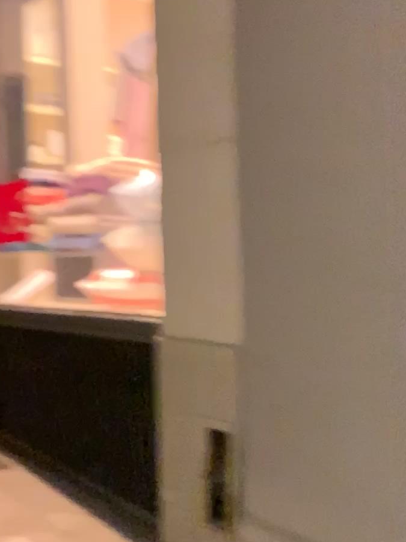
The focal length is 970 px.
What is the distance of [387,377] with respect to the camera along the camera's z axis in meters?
2.01

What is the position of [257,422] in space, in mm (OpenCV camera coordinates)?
(137, 384, 2440)

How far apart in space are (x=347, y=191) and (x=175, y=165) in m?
0.62

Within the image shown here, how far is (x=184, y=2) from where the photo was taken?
2.55m

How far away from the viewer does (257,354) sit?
2407 mm

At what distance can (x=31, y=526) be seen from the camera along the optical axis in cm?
313

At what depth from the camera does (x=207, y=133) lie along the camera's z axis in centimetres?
252

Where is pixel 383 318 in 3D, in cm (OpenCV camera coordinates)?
(38, 10, 202)

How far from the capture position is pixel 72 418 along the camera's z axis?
147 inches

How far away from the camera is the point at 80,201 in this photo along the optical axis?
147 inches

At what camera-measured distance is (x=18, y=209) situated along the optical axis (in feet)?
13.9

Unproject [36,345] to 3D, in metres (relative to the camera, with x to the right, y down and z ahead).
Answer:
(-0.67, 0.30, 3.94)

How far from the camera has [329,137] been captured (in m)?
2.17
